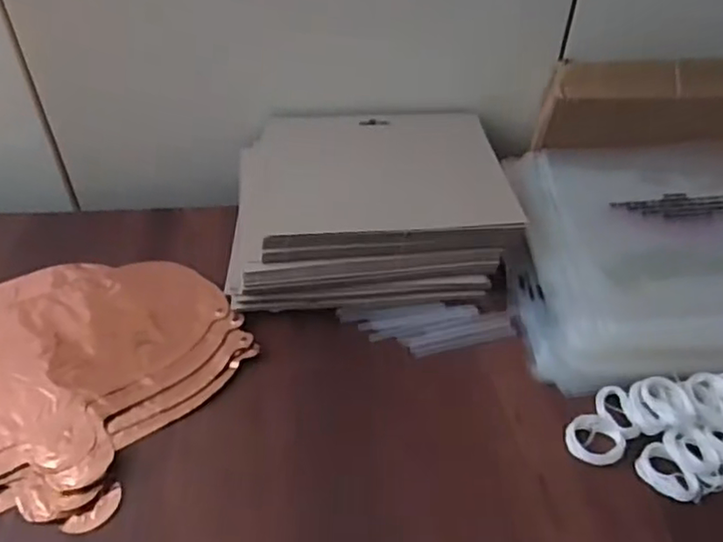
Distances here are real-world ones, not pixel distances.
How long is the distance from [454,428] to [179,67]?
0.46 m

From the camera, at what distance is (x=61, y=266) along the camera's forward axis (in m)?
0.53

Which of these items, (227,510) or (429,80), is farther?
(429,80)

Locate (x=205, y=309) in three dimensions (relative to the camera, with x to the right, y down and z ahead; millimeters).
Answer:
(-118, 29, 482)

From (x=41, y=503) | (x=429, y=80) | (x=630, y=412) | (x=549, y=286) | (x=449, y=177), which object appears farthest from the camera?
(x=429, y=80)

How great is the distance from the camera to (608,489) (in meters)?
0.39

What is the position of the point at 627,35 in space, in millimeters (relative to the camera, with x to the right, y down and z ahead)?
(356, -316, 854)

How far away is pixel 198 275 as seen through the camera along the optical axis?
50.8 centimetres

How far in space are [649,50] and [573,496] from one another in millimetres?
671

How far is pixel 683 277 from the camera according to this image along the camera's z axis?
0.48 metres

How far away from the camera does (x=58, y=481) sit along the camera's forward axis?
1.248 ft

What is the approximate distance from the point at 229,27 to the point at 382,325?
39.3 cm

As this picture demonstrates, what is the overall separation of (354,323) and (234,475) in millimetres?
142

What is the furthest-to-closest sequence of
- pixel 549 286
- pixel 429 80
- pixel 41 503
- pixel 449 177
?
1. pixel 429 80
2. pixel 449 177
3. pixel 549 286
4. pixel 41 503

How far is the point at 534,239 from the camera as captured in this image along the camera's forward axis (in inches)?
19.82

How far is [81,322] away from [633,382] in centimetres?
39.9

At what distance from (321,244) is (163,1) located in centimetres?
33.0

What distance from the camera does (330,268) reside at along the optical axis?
466 millimetres

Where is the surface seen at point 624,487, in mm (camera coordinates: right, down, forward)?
(160, 132, 388)

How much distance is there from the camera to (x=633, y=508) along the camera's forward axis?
0.38m

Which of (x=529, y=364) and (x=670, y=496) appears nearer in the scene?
(x=670, y=496)

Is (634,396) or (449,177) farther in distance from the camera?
(449,177)

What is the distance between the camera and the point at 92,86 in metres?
0.59
